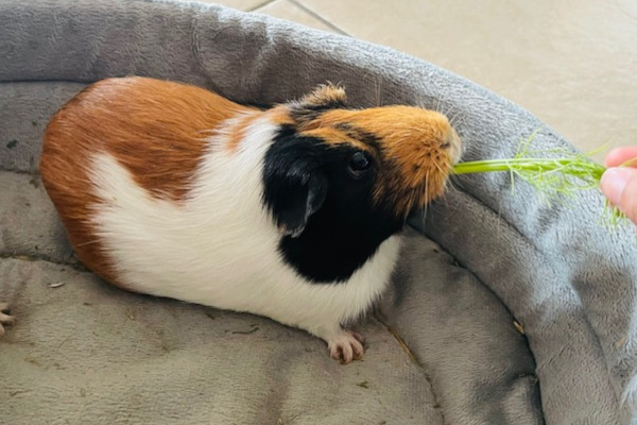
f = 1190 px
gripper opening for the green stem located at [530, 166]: 6 mm
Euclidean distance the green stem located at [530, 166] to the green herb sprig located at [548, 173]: 10 mm
